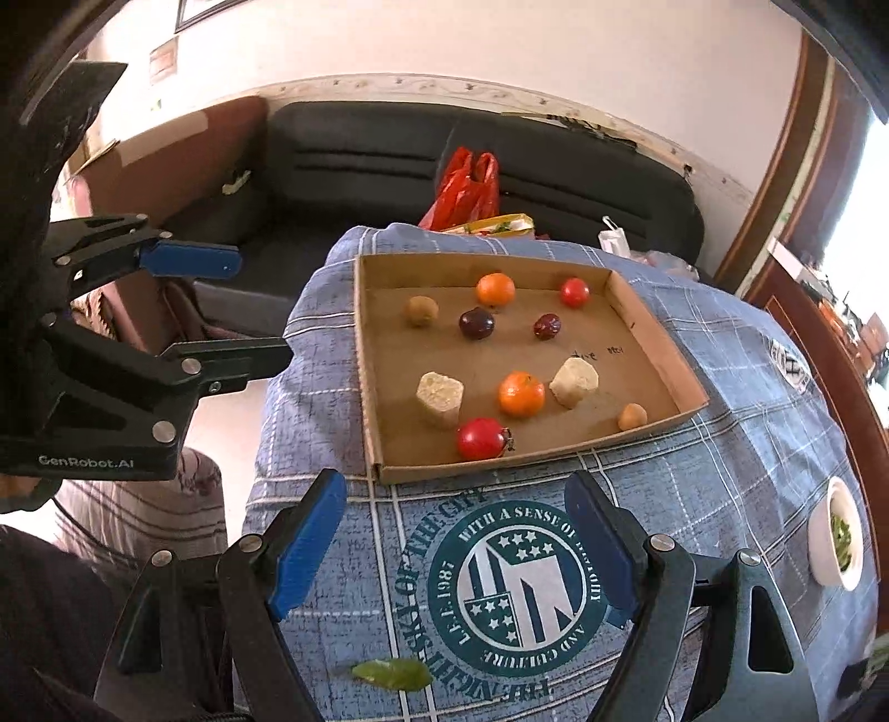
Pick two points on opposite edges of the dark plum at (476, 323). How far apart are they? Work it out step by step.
True size ~ 3.1 cm
Edge pixels: (461, 331), (493, 316)
Size in pixels = sqrt((493 - 461)**2 + (331 - 316)**2) = 35 px
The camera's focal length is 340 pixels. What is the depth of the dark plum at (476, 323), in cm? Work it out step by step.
Distance = focal length * true size / size in pixels = 340 * 3.1 / 35 = 30.1 cm
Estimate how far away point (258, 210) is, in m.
1.093
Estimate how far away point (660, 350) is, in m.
0.315
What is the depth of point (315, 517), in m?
0.087
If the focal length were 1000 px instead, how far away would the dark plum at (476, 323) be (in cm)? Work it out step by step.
Distance = focal length * true size / size in pixels = 1000 * 3.1 / 35 = 88.6 cm
